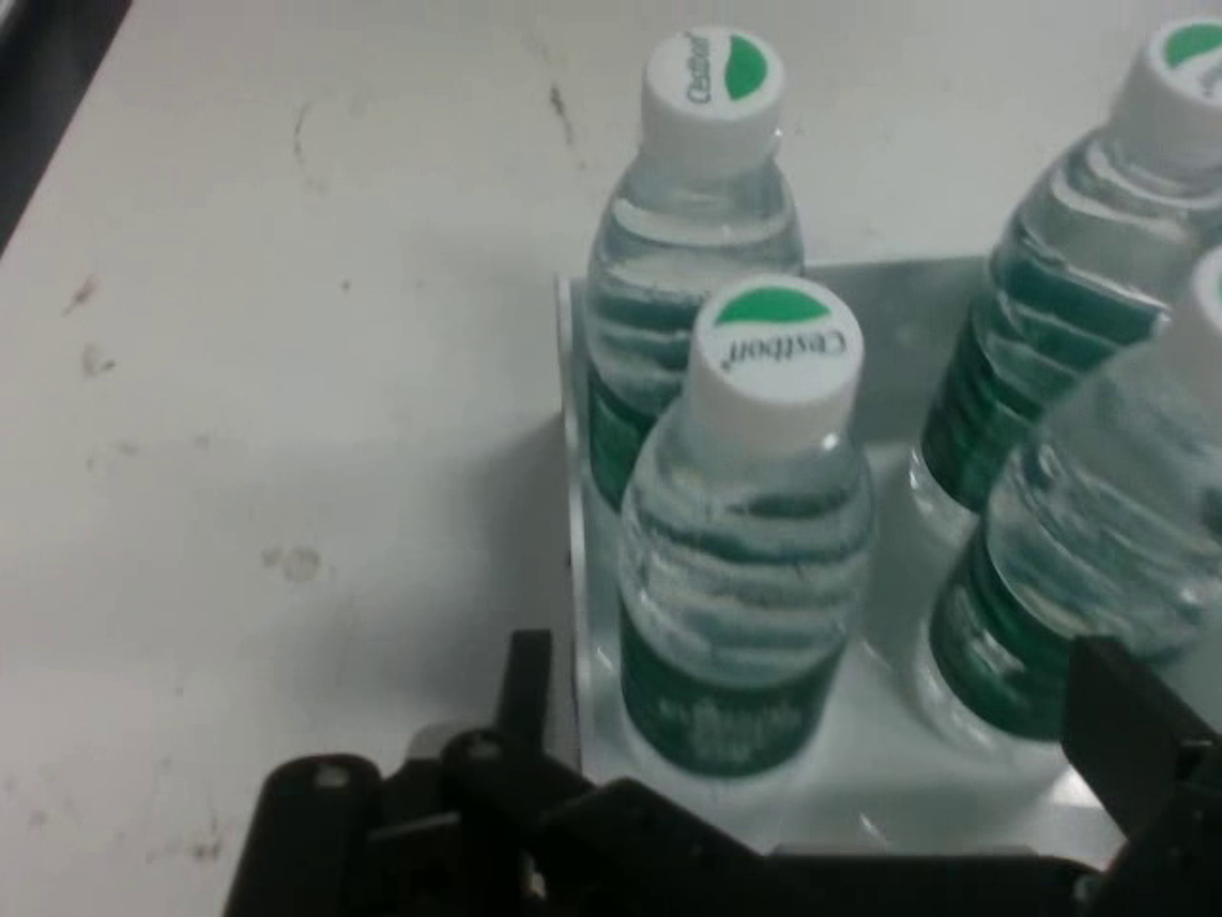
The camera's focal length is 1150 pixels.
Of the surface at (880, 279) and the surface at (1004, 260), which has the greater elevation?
The surface at (1004, 260).
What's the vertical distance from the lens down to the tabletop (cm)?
35.9 cm.
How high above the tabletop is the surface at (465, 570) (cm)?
0.0 cm.
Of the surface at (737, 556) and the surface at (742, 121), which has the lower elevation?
The surface at (737, 556).
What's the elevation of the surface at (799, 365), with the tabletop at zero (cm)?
19.3 cm.
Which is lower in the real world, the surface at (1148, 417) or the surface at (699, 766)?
The surface at (699, 766).
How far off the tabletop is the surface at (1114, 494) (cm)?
14.0 cm.
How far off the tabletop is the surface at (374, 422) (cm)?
0.0 cm.
